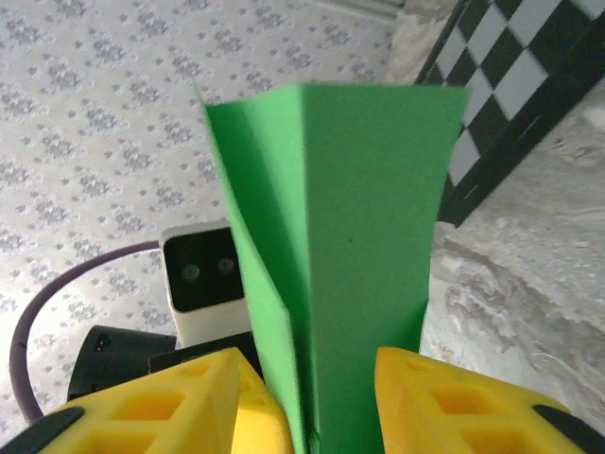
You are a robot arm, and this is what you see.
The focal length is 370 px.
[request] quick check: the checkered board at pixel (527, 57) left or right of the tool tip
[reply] right
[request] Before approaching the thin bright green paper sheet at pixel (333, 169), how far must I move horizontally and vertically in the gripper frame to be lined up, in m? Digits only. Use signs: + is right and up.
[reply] (0.005, 0.050)
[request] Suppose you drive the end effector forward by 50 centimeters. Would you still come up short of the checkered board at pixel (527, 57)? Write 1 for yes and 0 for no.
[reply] 0
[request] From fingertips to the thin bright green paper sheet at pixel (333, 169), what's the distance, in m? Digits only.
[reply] 0.050
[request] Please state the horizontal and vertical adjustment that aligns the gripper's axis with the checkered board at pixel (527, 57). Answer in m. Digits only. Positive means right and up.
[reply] (0.173, 0.070)
